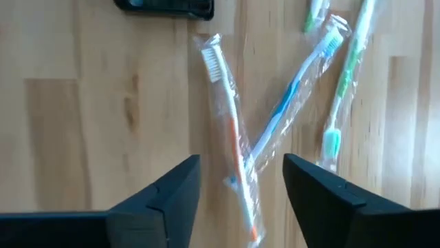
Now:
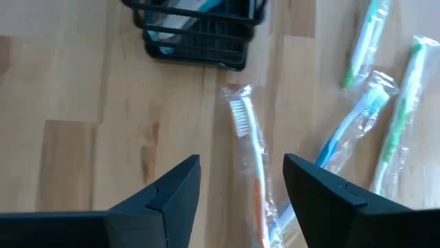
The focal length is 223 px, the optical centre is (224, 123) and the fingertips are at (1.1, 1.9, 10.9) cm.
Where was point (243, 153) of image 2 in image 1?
[217, 97]
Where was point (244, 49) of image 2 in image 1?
out of view
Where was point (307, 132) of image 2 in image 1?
[273, 75]
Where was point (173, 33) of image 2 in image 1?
out of view
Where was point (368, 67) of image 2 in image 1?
[325, 10]
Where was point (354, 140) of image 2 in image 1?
[313, 80]
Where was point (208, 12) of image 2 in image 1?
out of view
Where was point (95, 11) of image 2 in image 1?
out of view
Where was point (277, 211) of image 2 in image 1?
[250, 145]
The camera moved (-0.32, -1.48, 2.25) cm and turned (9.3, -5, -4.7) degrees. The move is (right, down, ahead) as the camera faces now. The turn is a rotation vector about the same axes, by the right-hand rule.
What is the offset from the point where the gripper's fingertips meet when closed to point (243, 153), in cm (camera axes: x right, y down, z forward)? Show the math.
Same point in image 1: (217, 97)
Lens distortion: small
Without the rotation = (217, 97) rotated by (-9.3, 5, 4.7) degrees = (237, 134)
Parallax in y = 134 - 153 = -19 px
Pixels from centre = 134 - 123 = 11 px
Depth = (focal length · move down - pixels from centre · move ahead) / parallax = (223 · (-1.48) - 11 · 2.25) / (-19) = (-330.04 - 24.75) / (-19) = -354.79 / (-19) = 18.7 cm
Right of the camera = (x - centre x) · depth / focal length = (243 - 224) · 18.7 / 223 = 1.6 cm
Down from the camera = (y - centre y) · depth / focal length = (153 - 123) · 18.7 / 223 = 2.5 cm
From the fingertips = (right, down, depth) - fingertips = (1.6, 2.5, 18.7) - (1.1, 1.9, 10.9) = (0.5, 0.6, 7.8) cm
Between the fingers? no
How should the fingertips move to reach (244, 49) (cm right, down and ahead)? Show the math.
Same point in image 1: out of view, so can't triangulate
Depth by eye ≈ 18.0 cm
Right of the camera = (x - centre x) · depth / focal length = (244 - 224) · 18.0 / 223 = 1.6 cm
Down from the camera = (y - centre y) · depth / focal length = (49 - 123) · 18.0 / 223 = -6.0 cm
From the fingertips = (right, down, depth) - fingertips = (1.6, -6.0, 18.0) - (1.1, 1.9, 10.9) = (0.5, -7.9, 7.1) cm
Between the fingers? no
